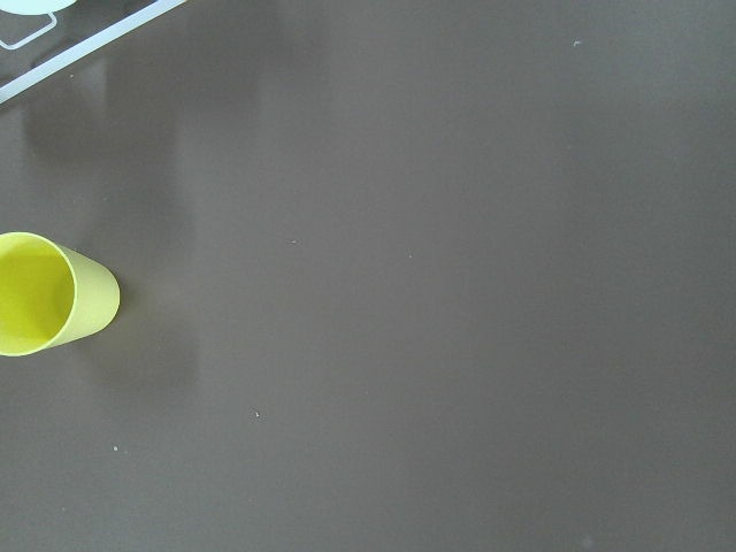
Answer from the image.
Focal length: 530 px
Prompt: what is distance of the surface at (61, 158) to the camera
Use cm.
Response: 40.6 centimetres.

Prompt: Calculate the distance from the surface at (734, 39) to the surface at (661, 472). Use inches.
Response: 13.4 inches.

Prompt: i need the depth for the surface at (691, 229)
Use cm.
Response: 40.7 centimetres.

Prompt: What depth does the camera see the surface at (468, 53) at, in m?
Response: 0.417 metres.

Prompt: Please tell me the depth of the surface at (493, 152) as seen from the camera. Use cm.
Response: 41.1 centimetres.

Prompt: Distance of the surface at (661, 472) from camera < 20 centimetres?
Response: No.

